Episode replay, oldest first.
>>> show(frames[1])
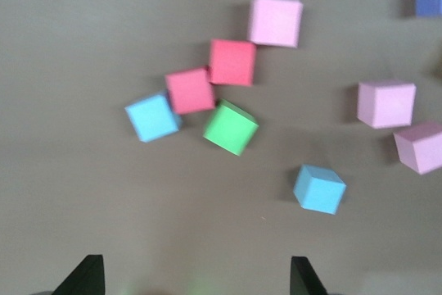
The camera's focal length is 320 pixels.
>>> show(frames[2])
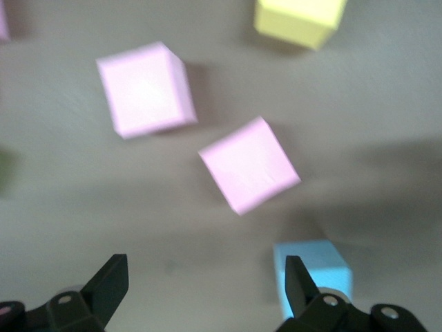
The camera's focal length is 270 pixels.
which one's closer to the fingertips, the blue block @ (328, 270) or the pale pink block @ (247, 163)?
the pale pink block
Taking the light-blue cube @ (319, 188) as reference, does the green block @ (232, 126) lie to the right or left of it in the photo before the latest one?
left
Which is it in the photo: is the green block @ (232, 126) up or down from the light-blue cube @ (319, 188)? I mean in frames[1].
up
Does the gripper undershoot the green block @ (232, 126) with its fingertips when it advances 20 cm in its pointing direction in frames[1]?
yes
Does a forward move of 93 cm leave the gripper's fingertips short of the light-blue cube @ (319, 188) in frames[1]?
no
